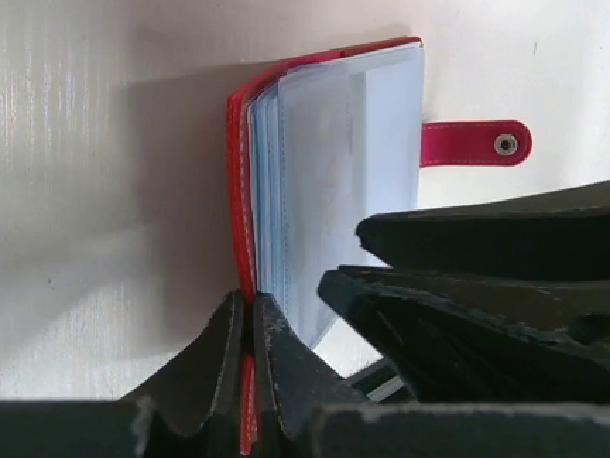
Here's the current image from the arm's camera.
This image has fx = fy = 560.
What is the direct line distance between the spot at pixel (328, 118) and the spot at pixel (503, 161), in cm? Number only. 9.9
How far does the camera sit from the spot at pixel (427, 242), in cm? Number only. 16.7
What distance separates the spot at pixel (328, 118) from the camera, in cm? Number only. 19.4
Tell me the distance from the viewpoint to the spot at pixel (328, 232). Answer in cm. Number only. 20.6
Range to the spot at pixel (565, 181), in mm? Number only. 484
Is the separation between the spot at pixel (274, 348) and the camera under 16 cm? Yes
